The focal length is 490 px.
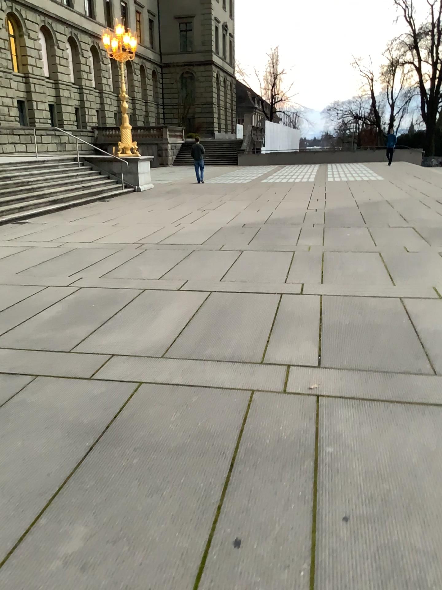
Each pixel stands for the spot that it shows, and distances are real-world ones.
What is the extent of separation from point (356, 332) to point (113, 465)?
7.83 feet

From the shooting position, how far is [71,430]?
266cm

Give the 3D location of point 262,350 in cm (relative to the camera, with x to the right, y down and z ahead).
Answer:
(32, 47, 368)

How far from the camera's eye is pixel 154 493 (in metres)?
2.17

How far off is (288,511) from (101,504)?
31.5 inches

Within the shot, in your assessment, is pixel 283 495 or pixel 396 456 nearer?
pixel 283 495

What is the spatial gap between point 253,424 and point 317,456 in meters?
0.42

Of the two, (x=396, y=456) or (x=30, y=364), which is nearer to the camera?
(x=396, y=456)

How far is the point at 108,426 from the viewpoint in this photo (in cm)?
270

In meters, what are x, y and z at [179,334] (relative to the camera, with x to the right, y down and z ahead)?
(-0.33, 0.38, 4.03)

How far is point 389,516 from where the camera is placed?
6.63 ft

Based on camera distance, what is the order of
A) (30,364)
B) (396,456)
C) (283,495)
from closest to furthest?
(283,495) → (396,456) → (30,364)

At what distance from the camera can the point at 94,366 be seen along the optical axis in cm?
346

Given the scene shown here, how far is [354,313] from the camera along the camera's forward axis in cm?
445

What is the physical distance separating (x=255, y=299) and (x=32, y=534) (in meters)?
3.23

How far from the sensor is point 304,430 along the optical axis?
2627 millimetres

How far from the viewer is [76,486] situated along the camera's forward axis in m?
2.23

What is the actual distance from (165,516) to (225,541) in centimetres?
29

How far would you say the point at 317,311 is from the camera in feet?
14.8

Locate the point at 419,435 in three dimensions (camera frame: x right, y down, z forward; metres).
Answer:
(1.04, 0.77, 2.56)

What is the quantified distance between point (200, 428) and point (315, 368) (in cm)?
106

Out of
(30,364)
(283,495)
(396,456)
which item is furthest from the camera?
(30,364)
